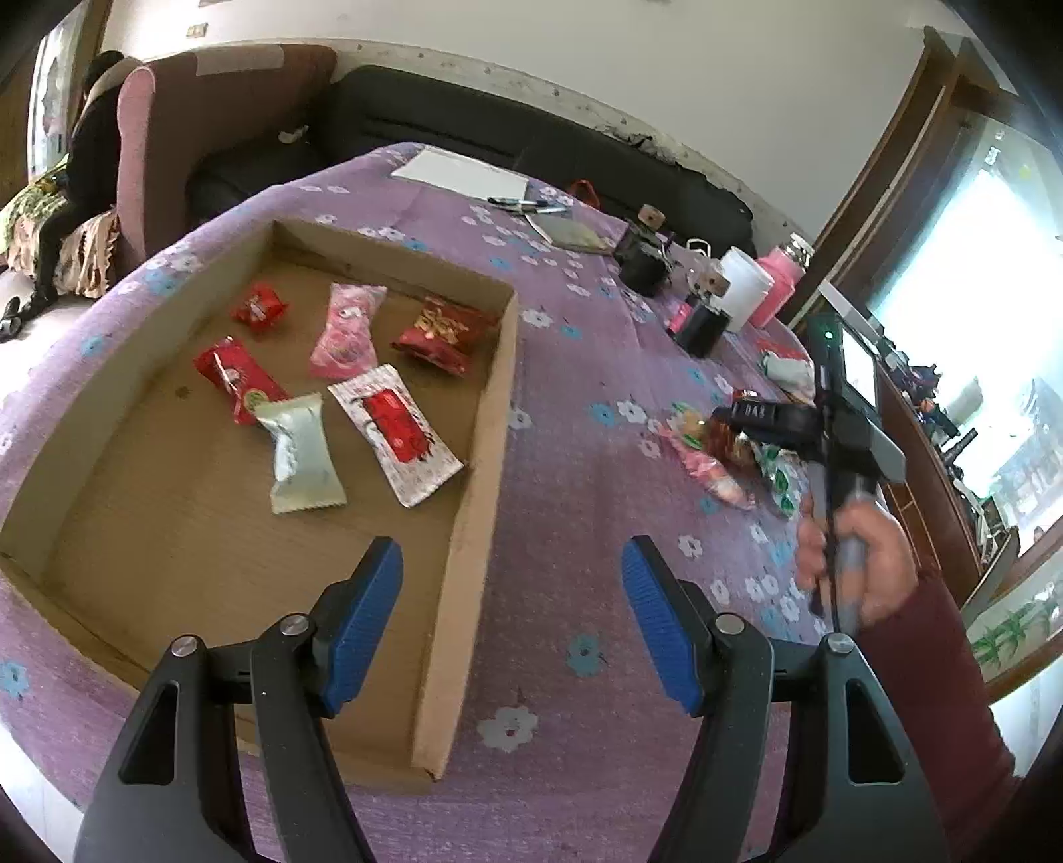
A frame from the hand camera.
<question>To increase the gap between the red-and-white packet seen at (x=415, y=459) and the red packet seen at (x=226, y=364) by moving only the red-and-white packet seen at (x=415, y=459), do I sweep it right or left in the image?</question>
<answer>right</answer>
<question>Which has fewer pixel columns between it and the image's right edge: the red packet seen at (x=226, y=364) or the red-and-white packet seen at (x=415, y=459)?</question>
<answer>the red-and-white packet</answer>
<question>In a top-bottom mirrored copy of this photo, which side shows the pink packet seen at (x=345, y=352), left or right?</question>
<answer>left</answer>
